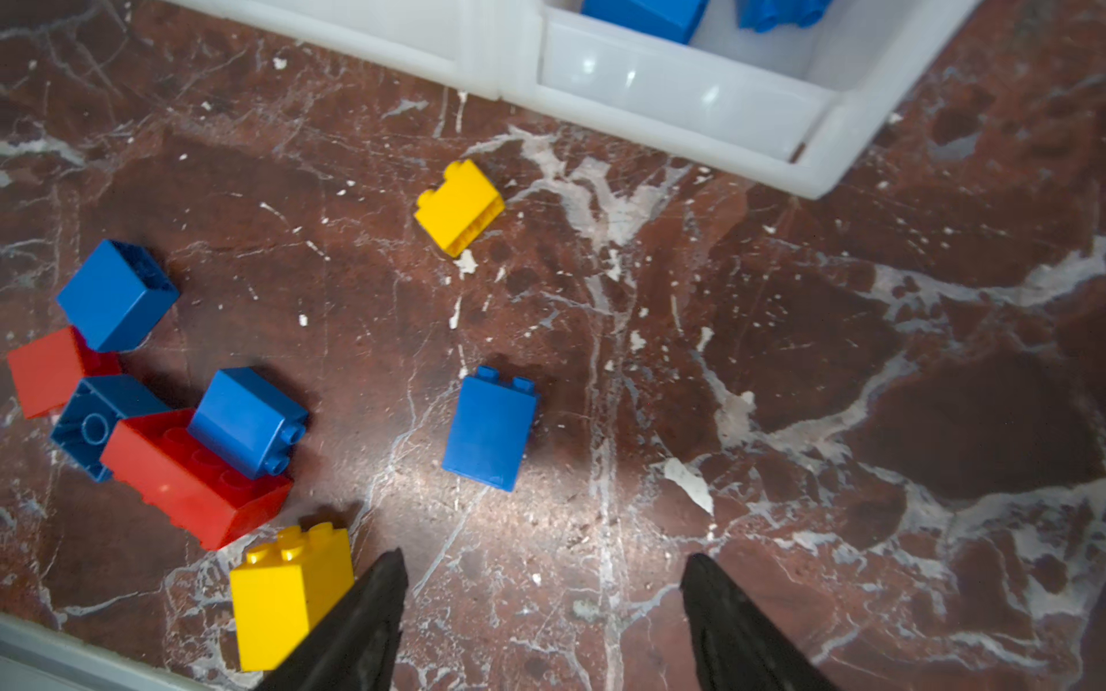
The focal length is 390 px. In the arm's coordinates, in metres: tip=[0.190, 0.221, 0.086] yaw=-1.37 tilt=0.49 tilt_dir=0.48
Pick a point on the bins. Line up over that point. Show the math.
Bins: pixel (675, 90)
Going straight down, the gripper lands at: (560, 468)
Error right in the picture ≈ 0.041 m
Error up in the picture ≈ 0.129 m
Picture right, in the arm's axes = (cos(yaw), sin(yaw)) = (cos(-1.37), sin(-1.37)) = (0.199, -0.980)
Picture up, in the arm's axes = (-sin(yaw), cos(yaw)) = (0.980, 0.199)
Move = error right × picture right + error up × picture up = 0.041 × (0.199, -0.980) + 0.129 × (0.980, 0.199) = (0.135, -0.015) m
New position = tip + move = (0.190, 0.221) + (0.135, -0.015) = (0.325, 0.206) m
Distance to move = √(0.135² + (-0.015)²) = 0.136 m
Lined up already (within 0.02 m)? 0.136 ≥ 0.02, so no
